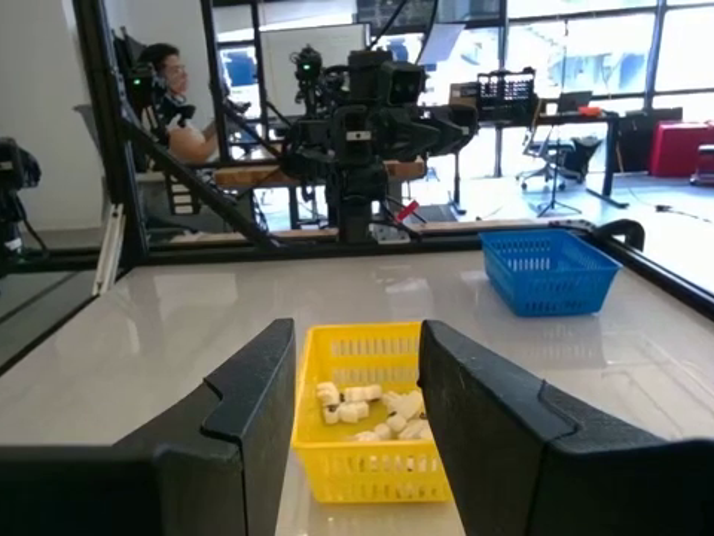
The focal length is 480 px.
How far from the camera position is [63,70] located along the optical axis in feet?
9.749

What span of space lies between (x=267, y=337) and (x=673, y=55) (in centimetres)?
410.5

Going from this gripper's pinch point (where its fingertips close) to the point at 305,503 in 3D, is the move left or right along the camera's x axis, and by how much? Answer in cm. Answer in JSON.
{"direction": "left", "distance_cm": 3.7}

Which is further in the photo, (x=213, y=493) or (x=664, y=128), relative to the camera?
(x=664, y=128)

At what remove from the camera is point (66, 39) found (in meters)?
2.927

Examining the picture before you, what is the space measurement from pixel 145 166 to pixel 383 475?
72.4 cm

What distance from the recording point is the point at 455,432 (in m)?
0.089

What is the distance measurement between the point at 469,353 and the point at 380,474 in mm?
240

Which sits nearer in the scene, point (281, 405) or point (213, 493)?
point (213, 493)

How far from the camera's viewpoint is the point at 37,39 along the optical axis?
2908 millimetres

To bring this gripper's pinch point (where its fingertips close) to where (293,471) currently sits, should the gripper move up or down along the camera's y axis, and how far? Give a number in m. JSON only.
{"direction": "down", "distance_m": 0.128}

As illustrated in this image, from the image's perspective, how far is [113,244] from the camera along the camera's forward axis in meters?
0.694

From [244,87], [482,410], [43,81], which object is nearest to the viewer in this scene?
[482,410]

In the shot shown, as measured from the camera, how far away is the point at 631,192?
3.229 meters

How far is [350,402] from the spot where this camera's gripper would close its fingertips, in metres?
0.294

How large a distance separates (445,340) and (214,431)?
5.1 centimetres

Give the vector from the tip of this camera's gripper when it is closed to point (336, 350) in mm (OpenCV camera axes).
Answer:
(-20, 51, 299)

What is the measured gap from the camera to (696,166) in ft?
11.020

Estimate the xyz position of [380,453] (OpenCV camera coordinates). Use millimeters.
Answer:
(13, 110, 291)

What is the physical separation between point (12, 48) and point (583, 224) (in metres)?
3.533

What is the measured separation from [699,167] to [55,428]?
392.0 centimetres

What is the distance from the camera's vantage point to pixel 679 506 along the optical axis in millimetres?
44

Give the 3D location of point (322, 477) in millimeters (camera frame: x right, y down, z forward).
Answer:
(-22, 131, 305)

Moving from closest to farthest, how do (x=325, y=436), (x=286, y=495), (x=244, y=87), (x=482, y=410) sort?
(x=482, y=410) < (x=286, y=495) < (x=325, y=436) < (x=244, y=87)

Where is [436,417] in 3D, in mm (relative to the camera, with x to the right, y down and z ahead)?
(15, 29, 97)

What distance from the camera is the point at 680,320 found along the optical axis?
55.5cm

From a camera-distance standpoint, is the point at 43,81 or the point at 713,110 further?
the point at 713,110
